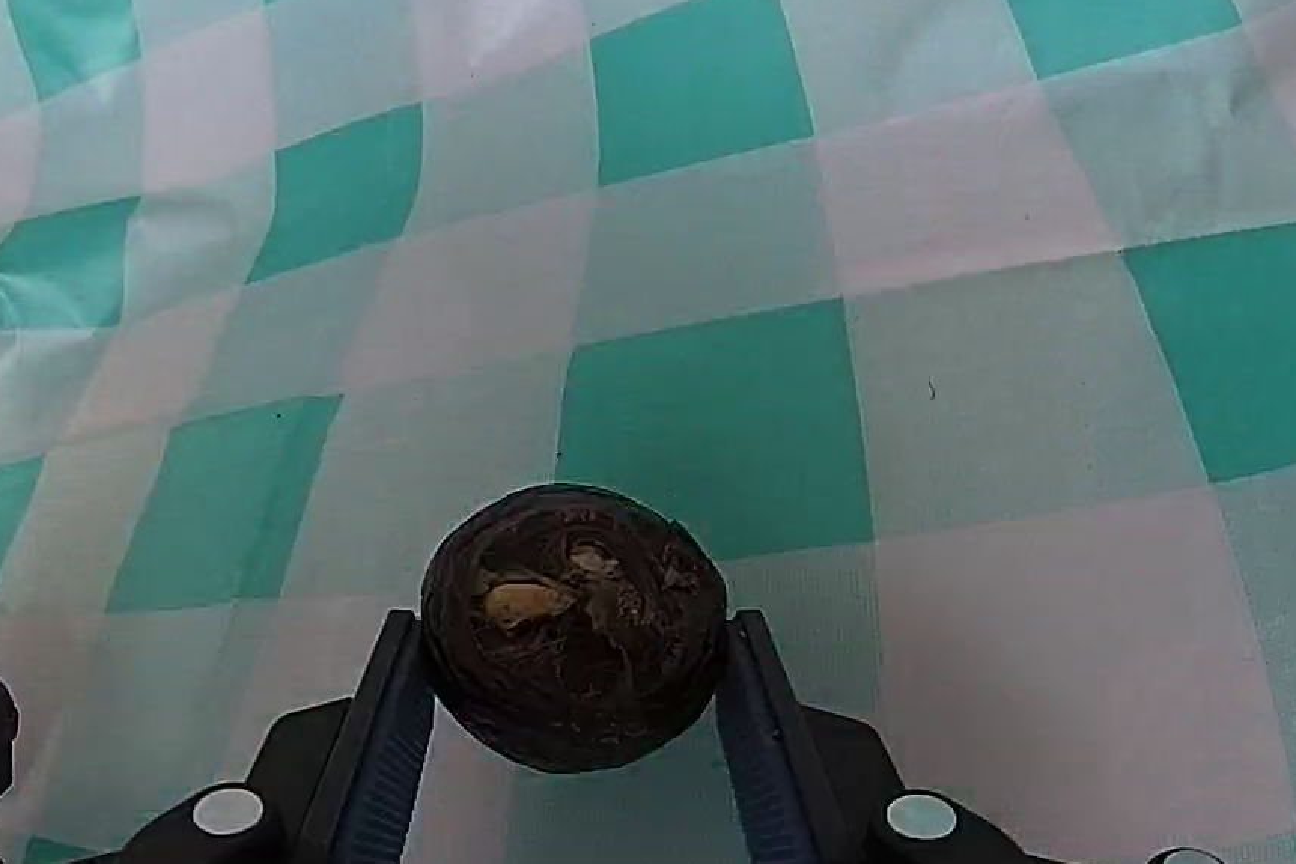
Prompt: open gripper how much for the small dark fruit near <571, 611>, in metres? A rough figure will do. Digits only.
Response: 0.04

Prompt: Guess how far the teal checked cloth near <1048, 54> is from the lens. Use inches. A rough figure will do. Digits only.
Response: 7

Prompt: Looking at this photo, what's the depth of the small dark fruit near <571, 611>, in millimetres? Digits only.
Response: 110

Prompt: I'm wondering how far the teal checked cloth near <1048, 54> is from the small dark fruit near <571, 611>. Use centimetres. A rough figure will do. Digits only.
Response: 17

